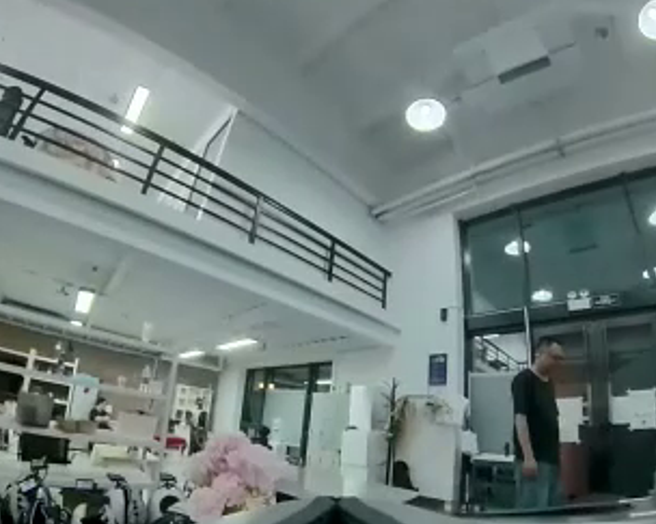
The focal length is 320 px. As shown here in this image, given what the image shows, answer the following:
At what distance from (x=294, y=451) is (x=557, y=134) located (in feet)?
21.658

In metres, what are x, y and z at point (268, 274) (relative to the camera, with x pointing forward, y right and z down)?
(3.505, -0.638, 0.129)

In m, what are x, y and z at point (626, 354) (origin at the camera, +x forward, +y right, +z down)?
(2.863, 3.458, 0.874)

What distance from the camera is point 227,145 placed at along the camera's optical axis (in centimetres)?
408.0

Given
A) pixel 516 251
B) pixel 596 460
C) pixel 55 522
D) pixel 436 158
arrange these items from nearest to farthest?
pixel 55 522, pixel 596 460, pixel 516 251, pixel 436 158

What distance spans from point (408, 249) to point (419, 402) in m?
2.464

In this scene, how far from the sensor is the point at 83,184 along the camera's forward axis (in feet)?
7.686

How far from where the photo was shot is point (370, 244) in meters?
5.407

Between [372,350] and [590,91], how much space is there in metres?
4.769

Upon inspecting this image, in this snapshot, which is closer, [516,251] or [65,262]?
[65,262]

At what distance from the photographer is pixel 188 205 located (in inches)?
137.57

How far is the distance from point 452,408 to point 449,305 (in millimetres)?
1460

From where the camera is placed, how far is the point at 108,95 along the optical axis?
180.98 inches

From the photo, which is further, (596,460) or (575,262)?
(575,262)

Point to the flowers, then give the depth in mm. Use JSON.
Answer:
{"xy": [229, 469], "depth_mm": 327}

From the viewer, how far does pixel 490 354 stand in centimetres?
397.9

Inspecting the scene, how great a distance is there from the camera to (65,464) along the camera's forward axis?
6.796 ft

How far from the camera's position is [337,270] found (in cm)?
480.0
